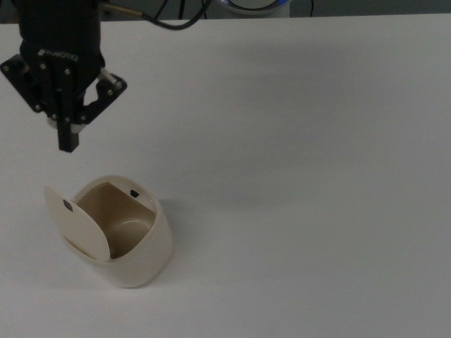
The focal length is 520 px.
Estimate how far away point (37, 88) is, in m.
0.567
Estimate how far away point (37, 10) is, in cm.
46.9
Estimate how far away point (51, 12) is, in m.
0.470
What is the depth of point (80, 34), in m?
0.495
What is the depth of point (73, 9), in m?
0.477
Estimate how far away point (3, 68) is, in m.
0.535
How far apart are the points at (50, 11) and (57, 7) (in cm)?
0.7
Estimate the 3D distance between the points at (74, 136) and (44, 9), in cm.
15.1
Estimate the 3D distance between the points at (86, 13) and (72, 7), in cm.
1.5
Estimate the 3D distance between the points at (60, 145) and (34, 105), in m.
0.051
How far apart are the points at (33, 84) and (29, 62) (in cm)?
3.2
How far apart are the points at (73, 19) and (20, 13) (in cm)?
4.7
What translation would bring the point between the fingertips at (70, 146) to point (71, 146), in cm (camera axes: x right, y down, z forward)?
0.6, 0.2, -1.2
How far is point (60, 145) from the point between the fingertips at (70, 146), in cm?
1.4
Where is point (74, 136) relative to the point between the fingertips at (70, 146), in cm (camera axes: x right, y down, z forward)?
1.2, -0.9, -1.7
